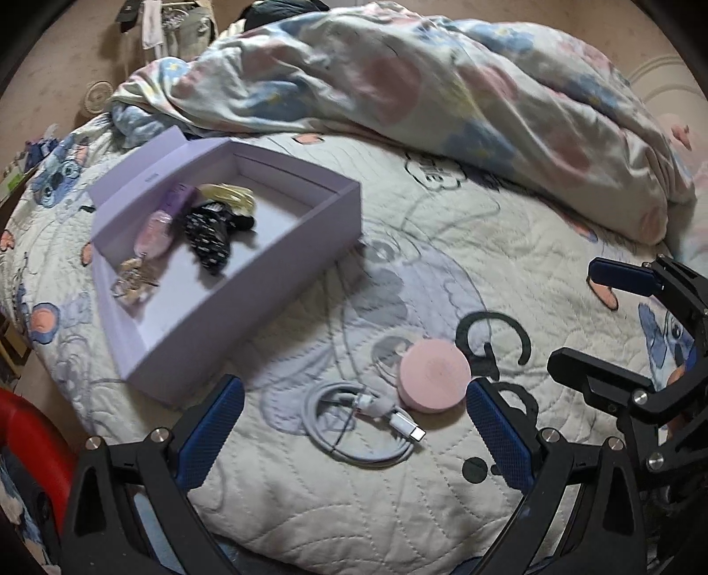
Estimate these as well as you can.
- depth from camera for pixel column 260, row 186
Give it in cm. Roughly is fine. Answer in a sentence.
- The depth of pixel column 260, row 186 is 30 cm.
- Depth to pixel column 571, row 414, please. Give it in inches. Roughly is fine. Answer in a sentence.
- Relative to the camera, pixel column 571, row 414 sits at a depth of 6 in.
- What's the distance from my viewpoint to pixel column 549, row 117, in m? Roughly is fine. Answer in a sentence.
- Relative to the camera, pixel column 549, row 117 sits at a depth of 0.26 m.
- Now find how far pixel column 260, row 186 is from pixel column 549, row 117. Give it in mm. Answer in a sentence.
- The segment joining pixel column 549, row 117 and pixel column 260, row 186 has a length of 435 mm.
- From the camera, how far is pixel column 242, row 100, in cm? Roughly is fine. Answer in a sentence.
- From the lens, pixel column 242, row 100 is about 40 cm away.
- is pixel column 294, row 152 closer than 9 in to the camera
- no
